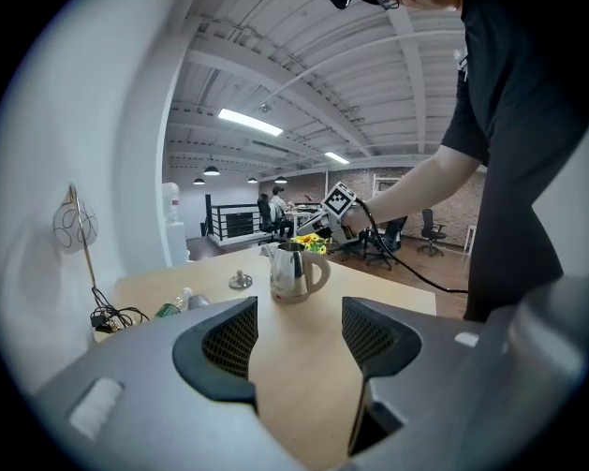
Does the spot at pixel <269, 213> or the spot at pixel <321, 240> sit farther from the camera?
the spot at pixel <269, 213>

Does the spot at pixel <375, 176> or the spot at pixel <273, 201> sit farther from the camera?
the spot at pixel <375, 176>

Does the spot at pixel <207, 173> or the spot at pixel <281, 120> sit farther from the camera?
the spot at pixel <207, 173>

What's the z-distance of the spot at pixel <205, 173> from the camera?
roughly 12.3 ft

